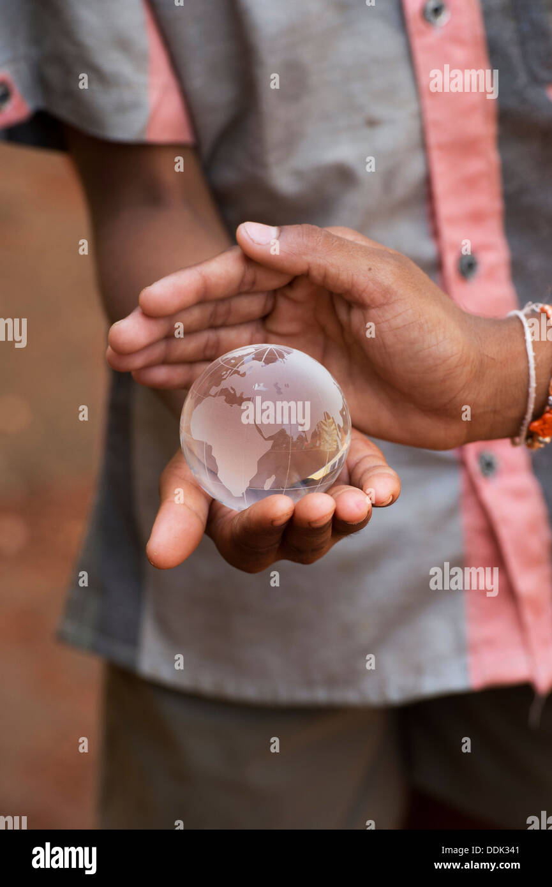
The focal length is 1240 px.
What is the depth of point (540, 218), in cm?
51.9
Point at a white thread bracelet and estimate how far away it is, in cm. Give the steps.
Position in the image: (531, 375)
Opposite edges: (522, 443), (528, 302)
Size in the image = √((528 − 522)² + (443 − 302)²) = 141 px
True size ≈ 5.4 cm
Depth = focal length × true size ÷ size in the image = 1240 × 5.4 ÷ 141 = 47.5 cm
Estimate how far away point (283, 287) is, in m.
0.458
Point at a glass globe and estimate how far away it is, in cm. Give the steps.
Position in the image: (263, 425)
Opposite edges: (180, 441), (347, 411)
Size in the image = √((347 − 180)² + (441 − 411)²) = 170 px
True size ≈ 5.8 cm
Depth = focal length × true size ÷ size in the image = 1240 × 5.8 ÷ 170 = 42.3 cm
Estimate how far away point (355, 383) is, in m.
0.476
